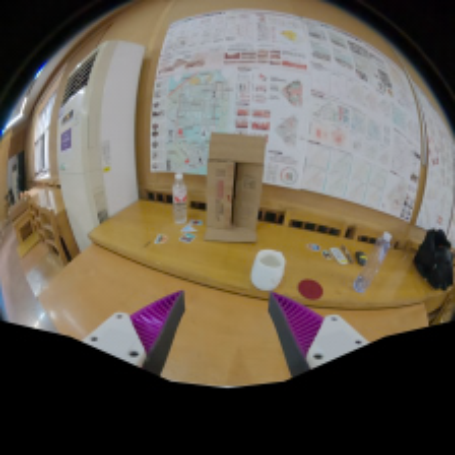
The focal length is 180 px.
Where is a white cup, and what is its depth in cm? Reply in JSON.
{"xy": [269, 269], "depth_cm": 44.4}
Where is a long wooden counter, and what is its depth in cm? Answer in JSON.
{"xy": [224, 265], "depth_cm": 58.8}
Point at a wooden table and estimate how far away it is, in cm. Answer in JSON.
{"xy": [214, 305], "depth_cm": 49.3}
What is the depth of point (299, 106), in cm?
61.5
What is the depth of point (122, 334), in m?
0.072
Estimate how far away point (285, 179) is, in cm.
79.1
